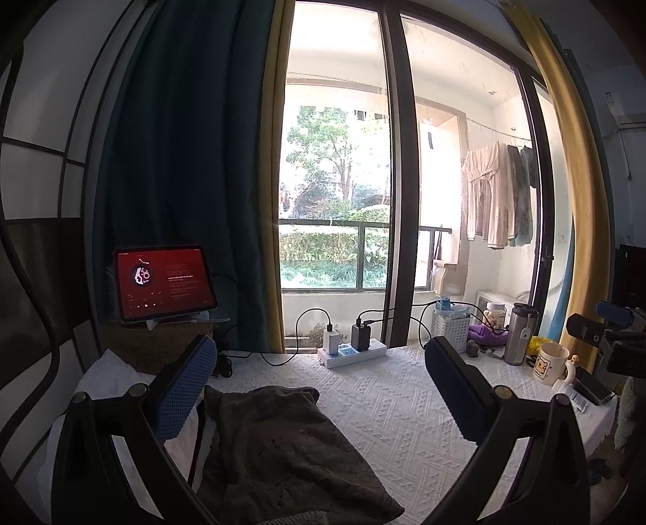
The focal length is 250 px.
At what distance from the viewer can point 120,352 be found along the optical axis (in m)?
0.379

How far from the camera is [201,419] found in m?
0.346

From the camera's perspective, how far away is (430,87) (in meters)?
1.808

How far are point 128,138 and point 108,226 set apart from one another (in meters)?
0.238

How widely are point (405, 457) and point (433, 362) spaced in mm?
344

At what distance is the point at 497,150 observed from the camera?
1.205m

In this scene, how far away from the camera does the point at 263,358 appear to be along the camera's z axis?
2.037ft

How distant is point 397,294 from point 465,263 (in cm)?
194.1

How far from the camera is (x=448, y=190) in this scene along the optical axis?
2.090 m

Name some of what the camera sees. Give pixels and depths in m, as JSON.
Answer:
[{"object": "white textured tablecloth", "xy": [396, 408], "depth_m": 0.429}, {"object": "dark grey garment", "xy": [291, 452], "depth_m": 0.283}, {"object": "tablet", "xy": [163, 282], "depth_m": 0.483}, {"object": "white power strip", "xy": [351, 353], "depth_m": 0.626}]

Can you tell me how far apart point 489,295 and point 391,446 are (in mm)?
2409

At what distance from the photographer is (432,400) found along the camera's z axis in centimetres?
43.9

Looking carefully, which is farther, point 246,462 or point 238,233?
point 238,233

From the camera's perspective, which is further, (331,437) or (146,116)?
(146,116)

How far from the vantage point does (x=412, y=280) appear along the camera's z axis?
2.389 feet

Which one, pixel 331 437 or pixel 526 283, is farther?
pixel 526 283

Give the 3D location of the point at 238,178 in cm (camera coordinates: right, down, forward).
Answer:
(-18.2, -19.8, 50.5)

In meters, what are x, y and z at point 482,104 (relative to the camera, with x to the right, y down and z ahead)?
(1.783, -1.799, 1.846)
